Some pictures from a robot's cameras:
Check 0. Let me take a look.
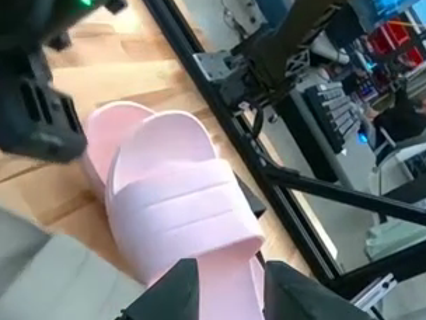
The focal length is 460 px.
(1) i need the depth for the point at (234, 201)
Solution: 13.5 inches.
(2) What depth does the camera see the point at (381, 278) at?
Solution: 27.9 inches.
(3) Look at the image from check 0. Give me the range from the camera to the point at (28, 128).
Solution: 8.6 inches.
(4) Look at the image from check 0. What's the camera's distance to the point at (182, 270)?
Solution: 3.8 inches.
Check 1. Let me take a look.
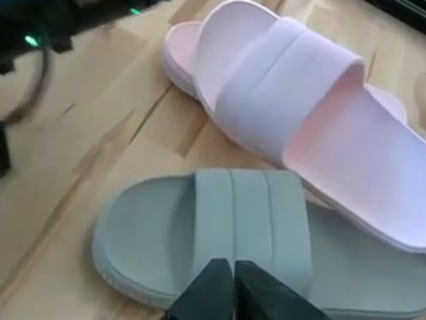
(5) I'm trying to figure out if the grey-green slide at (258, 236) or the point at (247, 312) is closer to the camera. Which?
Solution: The point at (247, 312).
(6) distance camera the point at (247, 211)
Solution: 11.7 inches.
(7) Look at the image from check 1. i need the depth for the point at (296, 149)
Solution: 14.0 inches.
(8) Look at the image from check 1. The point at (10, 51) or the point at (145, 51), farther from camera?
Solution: The point at (145, 51).
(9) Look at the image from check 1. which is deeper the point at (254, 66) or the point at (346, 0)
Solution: The point at (346, 0).
